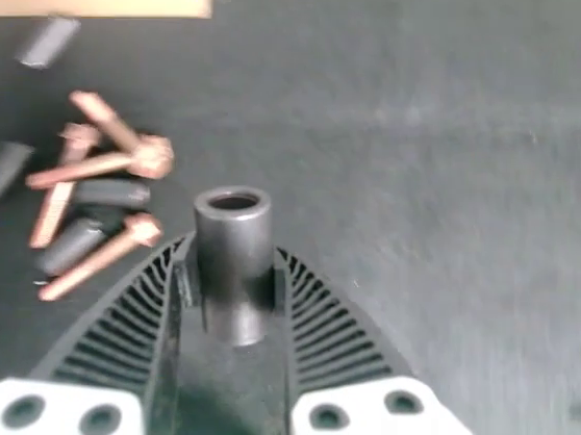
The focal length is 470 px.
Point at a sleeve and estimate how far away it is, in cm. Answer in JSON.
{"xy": [232, 227], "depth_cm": 11.6}
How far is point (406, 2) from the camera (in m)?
0.305
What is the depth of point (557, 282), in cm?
28.1
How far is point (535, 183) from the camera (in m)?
0.289
